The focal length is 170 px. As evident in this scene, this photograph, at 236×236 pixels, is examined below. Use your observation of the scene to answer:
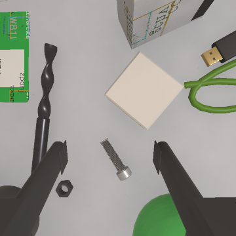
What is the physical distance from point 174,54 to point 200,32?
0.096 ft

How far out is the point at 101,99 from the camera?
15.8 centimetres

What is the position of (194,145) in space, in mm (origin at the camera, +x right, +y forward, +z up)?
(67, 154, -24)

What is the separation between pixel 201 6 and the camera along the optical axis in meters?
0.132

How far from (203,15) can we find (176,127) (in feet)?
0.330

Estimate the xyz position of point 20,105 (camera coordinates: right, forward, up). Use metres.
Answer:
(-0.093, 0.163, 0.012)

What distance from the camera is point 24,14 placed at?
0.161 m

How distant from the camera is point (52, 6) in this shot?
160 mm

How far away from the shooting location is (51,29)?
16.1 cm

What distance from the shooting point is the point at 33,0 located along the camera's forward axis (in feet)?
0.530

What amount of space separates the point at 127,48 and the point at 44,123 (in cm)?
10.0

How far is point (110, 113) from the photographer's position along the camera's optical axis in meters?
0.158

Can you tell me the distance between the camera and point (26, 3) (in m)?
0.162

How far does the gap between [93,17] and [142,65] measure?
8.0cm

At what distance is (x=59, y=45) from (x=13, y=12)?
0.055 metres

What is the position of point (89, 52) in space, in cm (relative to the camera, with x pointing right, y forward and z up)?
(-2.6, 15.9, 6.0)

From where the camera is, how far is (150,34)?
141 millimetres
